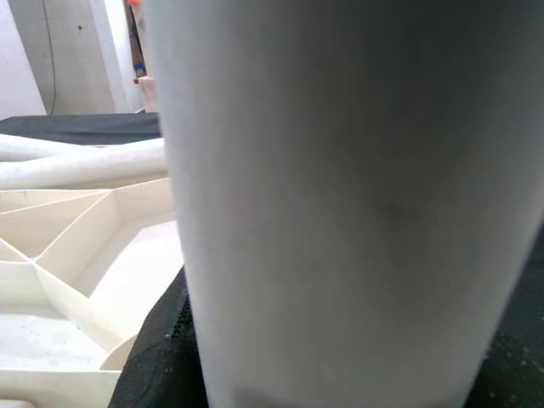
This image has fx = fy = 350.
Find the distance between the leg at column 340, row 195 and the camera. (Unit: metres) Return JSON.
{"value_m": 0.050}

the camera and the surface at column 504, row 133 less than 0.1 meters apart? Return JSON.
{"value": true}

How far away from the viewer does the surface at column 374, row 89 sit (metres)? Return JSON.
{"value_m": 0.045}

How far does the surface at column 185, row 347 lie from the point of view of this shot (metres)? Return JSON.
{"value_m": 0.062}

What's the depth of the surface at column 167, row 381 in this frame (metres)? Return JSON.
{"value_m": 0.057}

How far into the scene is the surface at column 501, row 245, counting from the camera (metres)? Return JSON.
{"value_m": 0.054}

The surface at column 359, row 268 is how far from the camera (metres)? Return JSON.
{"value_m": 0.053}

